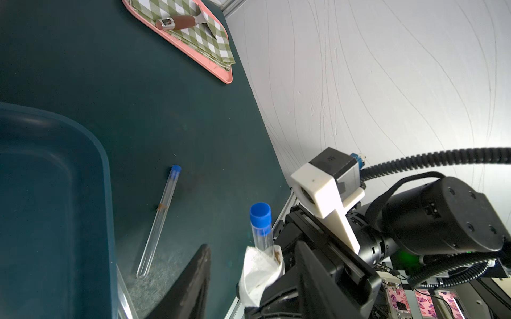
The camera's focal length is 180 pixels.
Q: The white cloth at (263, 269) closer than 4 centimeters to the fingertips?
[a] No [b] Yes
A: [a] No
Q: How much does the wrist need to advance for the fingertips to be even with the blue tray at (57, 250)?
[a] 4 centimeters [b] 6 centimeters
A: [b] 6 centimeters
Q: Current distance from fingertips to the blue-capped test tube at (149, 249)?
[a] 37 centimeters [b] 23 centimeters
A: [b] 23 centimeters
Q: To grab the blue tray, do I steer left or right?
[a] right [b] left
A: [b] left
